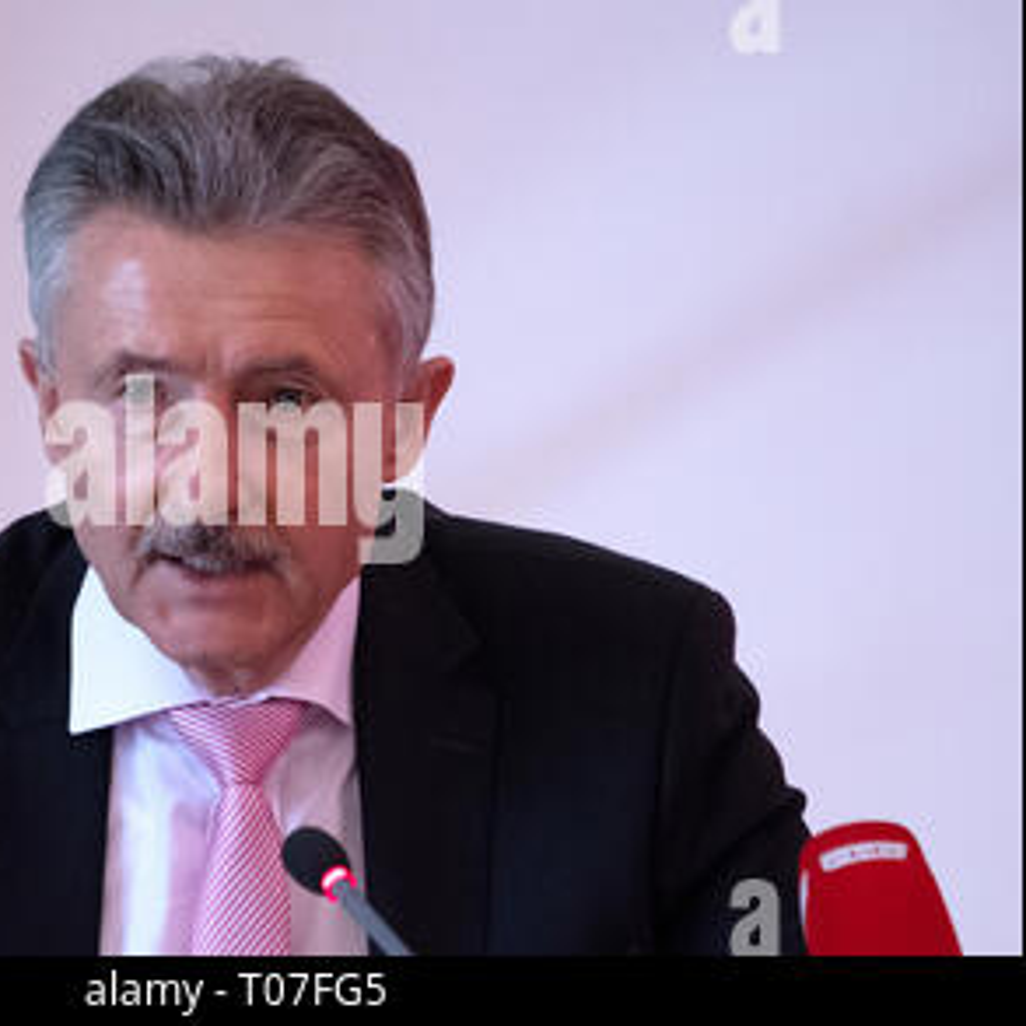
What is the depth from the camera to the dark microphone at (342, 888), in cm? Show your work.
Opposite edges: (288, 833), (411, 955)
Actual size parallel to the image plane ≈ 6.3 cm
Apparent size = √((411 − 288)² + (955 − 833)²) = 173 px
Focal length ≈ 9370 px
Depth = focal length × actual size / apparent size = 9370 × 6.3 / 173 = 341.2 cm
